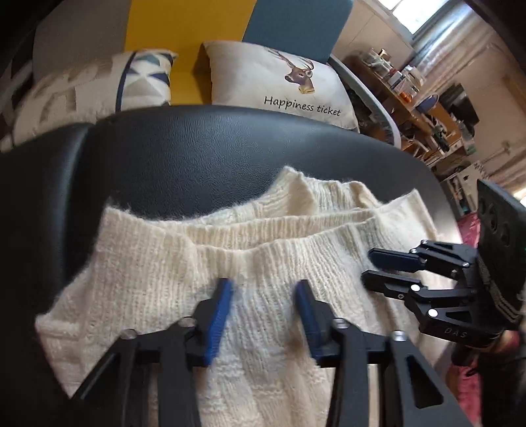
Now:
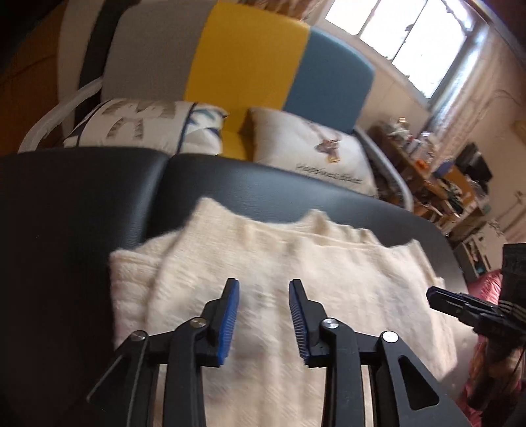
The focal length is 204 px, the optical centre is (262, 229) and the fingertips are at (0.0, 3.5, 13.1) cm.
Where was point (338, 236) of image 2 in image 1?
[325, 200]
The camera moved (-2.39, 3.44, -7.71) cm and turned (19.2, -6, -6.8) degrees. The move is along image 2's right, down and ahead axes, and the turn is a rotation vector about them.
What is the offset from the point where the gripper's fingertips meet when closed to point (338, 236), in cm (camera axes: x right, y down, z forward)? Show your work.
Match in image 1: (325, 200)
Lens distortion: small
Corrected for the turn = (325, 200) rotated by (-19.2, 6, 6.8) degrees = (350, 279)
Disparity in y = 279 − 236 = 43 px
Pixels from centre = 279 − 229 = 50 px
Depth = (focal length × move down − pixels from centre × move ahead) ÷ disparity = (204 × 3.44 − 50 × (-7.71)) ÷ 43 = (701.76 − (-385.5)) ÷ 43 = 1087.26 ÷ 43 = 25.3 cm
Right of the camera ≈ 9.9 cm
Down from the camera ≈ 0.8 cm
From the fingertips = (right, down, depth) − fingertips = (9.9, 0.8, 25.3) − (0.0, 3.5, 13.1) = (9.9, -2.7, 12.2) cm
Between the fingers? no
